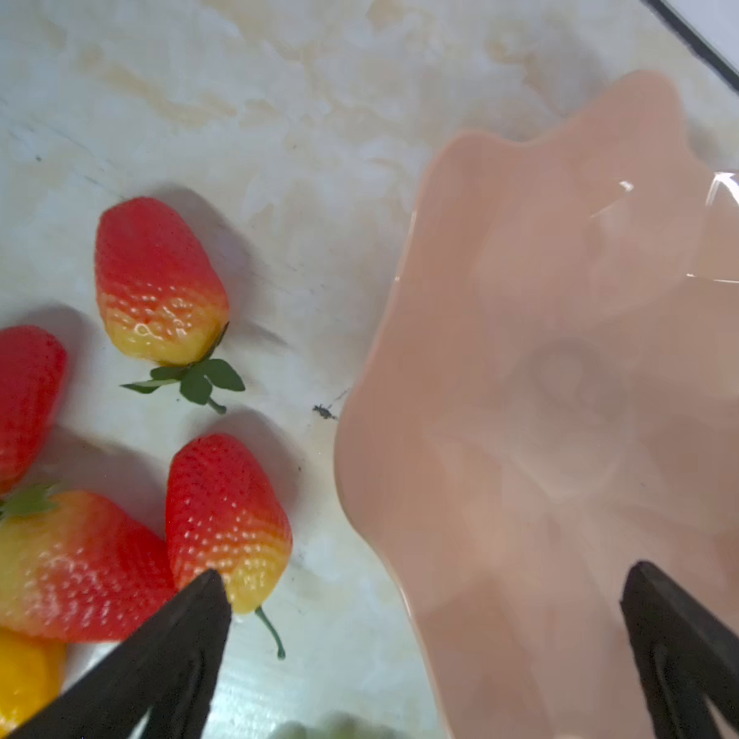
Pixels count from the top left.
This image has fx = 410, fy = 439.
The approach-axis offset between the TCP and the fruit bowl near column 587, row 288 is 6 in.
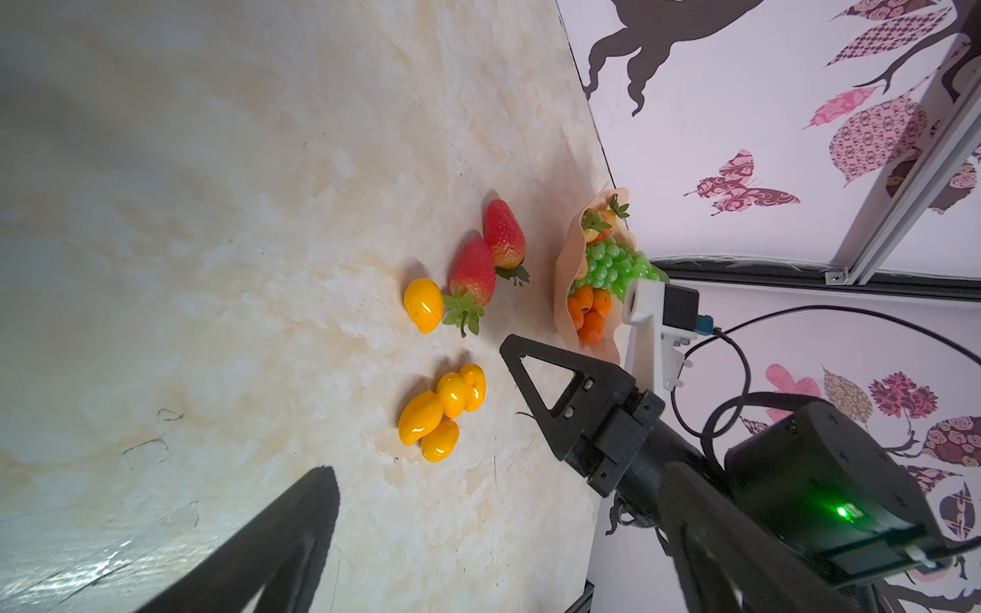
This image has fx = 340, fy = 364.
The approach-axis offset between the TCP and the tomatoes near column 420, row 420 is 5 in.
